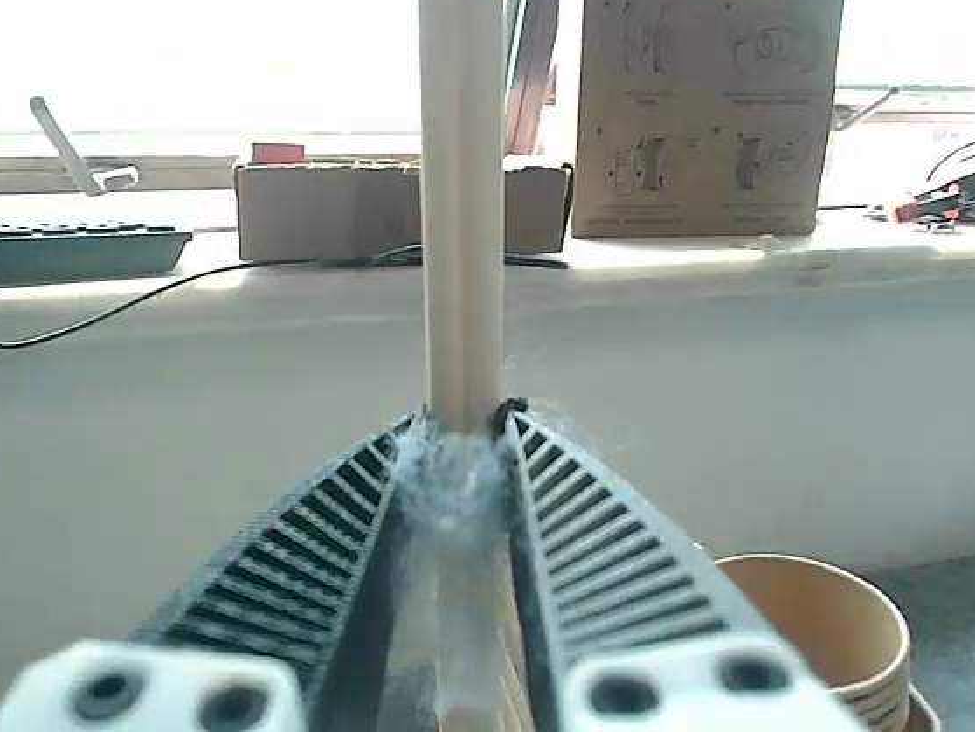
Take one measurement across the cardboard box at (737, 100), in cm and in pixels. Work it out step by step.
Physical size: about 17.8 cm
Opposite edges: (579, 93), (833, 105)
Size in pixels = sqrt((833 - 579)^2 + (105 - 93)^2) = 254 px
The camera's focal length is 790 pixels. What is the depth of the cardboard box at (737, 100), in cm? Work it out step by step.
Distance = focal length * physical size / size in pixels = 790 * 17.8 / 254 = 55.4 cm
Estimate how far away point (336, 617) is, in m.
0.09
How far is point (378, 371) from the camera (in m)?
0.47
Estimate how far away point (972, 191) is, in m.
0.60
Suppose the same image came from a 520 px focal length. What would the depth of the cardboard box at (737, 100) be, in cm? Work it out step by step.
Distance = focal length * physical size / size in pixels = 520 * 17.8 / 254 = 36.4 cm
